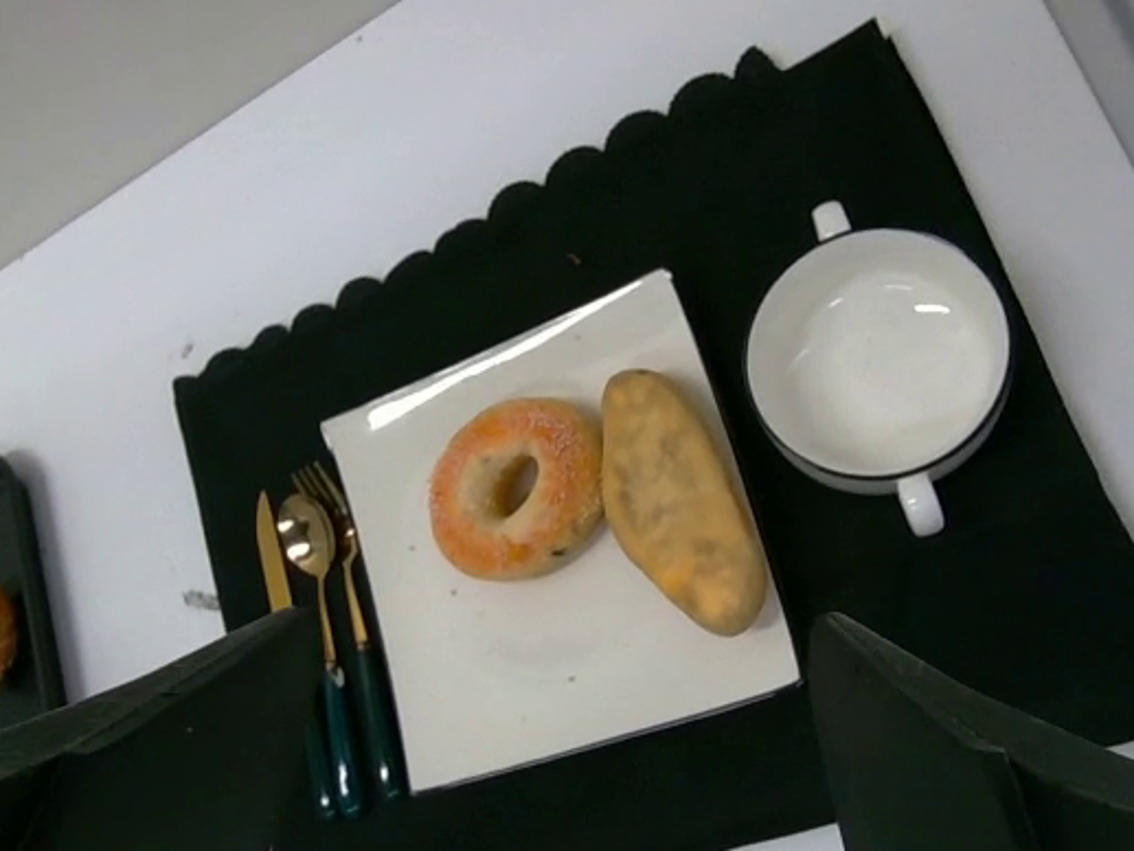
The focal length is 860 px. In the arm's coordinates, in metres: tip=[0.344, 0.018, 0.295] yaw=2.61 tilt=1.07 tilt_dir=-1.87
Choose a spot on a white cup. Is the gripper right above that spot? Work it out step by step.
White cup: at (882, 334)
Spot straight below the gripper: (817, 645)
Offset right in the image ≈ 0.038 m
Offset up in the image ≈ 0.136 m
Image right, in the arm's axes = (cos(yaw), sin(yaw)) = (cos(2.61), sin(2.61)) = (-0.862, 0.507)
Image up, in the arm's axes = (-sin(yaw), cos(yaw)) = (-0.507, -0.862)
Move = offset right × image right + offset up × image up = 0.038 × (-0.862, 0.507) + 0.136 × (-0.507, -0.862) = (-0.102, -0.098) m
Target = tip + move = (0.344, 0.018) + (-0.102, -0.098) = (0.242, -0.080) m
Length of the move = √((-0.102)² + (-0.098)²) = 0.141 m
Lined up (within 0.02 m)? 0.141 ≥ 0.02, so no
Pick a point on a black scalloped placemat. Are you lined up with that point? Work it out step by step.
Black scalloped placemat: at (1034, 604)
Spot straight below the gripper: (817, 645)
Offset right in the image ≈ 0.092 m
Offset up in the image ≈ 0.016 m
Image right, in the arm's axes = (cos(yaw), sin(yaw)) = (cos(2.61), sin(2.61)) = (-0.862, 0.507)
Image up, in the arm's axes = (-sin(yaw), cos(yaw)) = (-0.507, -0.862)
Move = offset right × image right + offset up × image up = 0.092 × (-0.862, 0.507) + 0.016 × (-0.507, -0.862) = (-0.087, 0.033) m
Target = tip + move = (0.344, 0.018) + (-0.087, 0.033) = (0.257, 0.051) m
Length of the move = √((-0.087)² + 0.033²) = 0.093 m
Lined up (within 0.02 m)? 0.093 ≥ 0.02, so no
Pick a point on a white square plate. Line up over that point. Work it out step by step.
White square plate: at (516, 674)
Spot straight below the gripper: (817, 645)
Offset right in the image ≈ -0.147 m
Offset up in the image ≈ -0.014 m
Image right, in the arm's axes = (cos(yaw), sin(yaw)) = (cos(2.61), sin(2.61)) = (-0.862, 0.507)
Image up, in the arm's axes = (-sin(yaw), cos(yaw)) = (-0.507, -0.862)
Move = offset right × image right + offset up × image up = -0.147 × (-0.862, 0.507) + (-0.014) × (-0.507, -0.862) = (0.134, -0.062) m
Target = tip + move = (0.344, 0.018) + (0.134, -0.062) = (0.478, -0.044) m
Length of the move = √(0.134² + (-0.062)²) = 0.148 m
Already lined up (within 0.02 m)? 0.148 ≥ 0.02, so no
